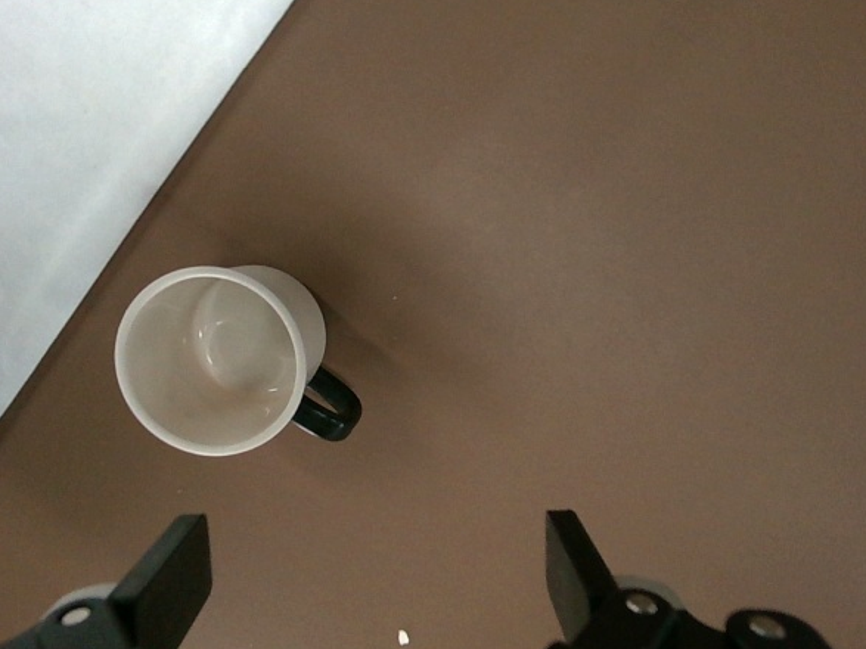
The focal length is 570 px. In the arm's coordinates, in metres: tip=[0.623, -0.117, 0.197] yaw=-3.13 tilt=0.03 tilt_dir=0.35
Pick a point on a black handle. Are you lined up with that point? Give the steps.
Black handle: pixel (329, 424)
Spot straight below the gripper: (406, 365)
Error right in the picture ≈ -0.038 m
Error up in the picture ≈ -0.017 m
Picture right, in the arm's axes = (cos(yaw), sin(yaw)) = (cos(-3.13), sin(-3.13)) = (-1.000, -0.012)
Picture up, in the arm's axes = (-sin(yaw), cos(yaw)) = (0.012, -1.000)
Move = error right × picture right + error up × picture up = -0.038 × (-1.000, -0.012) + (-0.017) × (0.012, -1.000) = (0.038, 0.017) m
Target = tip + move = (0.623, -0.117) + (0.038, 0.017) = (0.661, -0.100) m
Length of the move = √(0.038² + 0.017²) = 0.042 m
Lined up (within 0.02 m)? 0.042 ≥ 0.02, so no
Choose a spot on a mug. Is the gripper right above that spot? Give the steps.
Mug: pixel (217, 345)
Spot straight below the gripper: (406, 365)
Error right in the picture ≈ -0.121 m
Error up in the picture ≈ 0.013 m
Picture right, in the arm's axes = (cos(yaw), sin(yaw)) = (cos(-3.13), sin(-3.13)) = (-1.000, -0.012)
Picture up, in the arm's axes = (-sin(yaw), cos(yaw)) = (0.012, -1.000)
Move = error right × picture right + error up × picture up = -0.121 × (-1.000, -0.012) + 0.013 × (0.012, -1.000) = (0.121, -0.012) m
Target = tip + move = (0.623, -0.117) + (0.121, -0.012) = (0.744, -0.129) m
Length of the move = √(0.121² + (-0.012)²) = 0.122 m
Lined up (within 0.02 m)? 0.122 ≥ 0.02, so no
